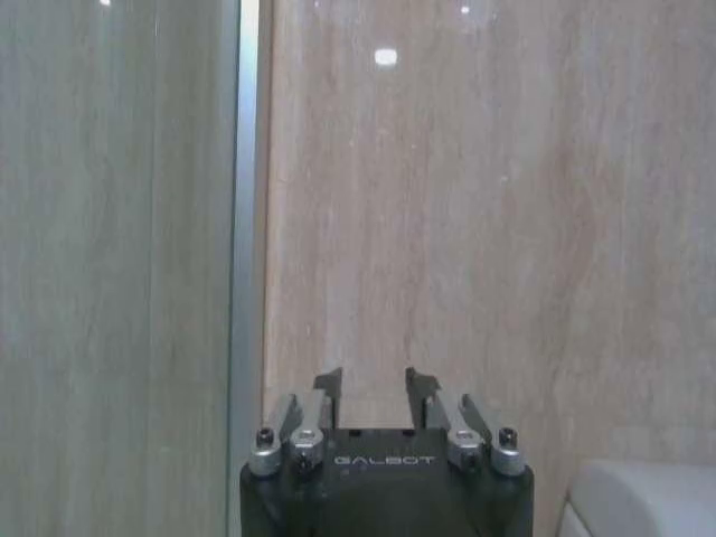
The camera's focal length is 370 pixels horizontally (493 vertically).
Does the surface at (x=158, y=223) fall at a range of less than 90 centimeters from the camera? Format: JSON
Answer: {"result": true}
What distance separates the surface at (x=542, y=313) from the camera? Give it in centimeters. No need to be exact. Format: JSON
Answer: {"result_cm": 43}
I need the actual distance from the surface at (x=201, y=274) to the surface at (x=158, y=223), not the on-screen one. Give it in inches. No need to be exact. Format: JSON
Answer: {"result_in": 3}
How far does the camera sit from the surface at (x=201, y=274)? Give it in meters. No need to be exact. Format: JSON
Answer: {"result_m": 0.44}
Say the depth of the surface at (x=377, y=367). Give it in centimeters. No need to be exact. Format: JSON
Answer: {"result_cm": 45}
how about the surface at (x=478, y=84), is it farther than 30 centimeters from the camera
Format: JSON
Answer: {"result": true}
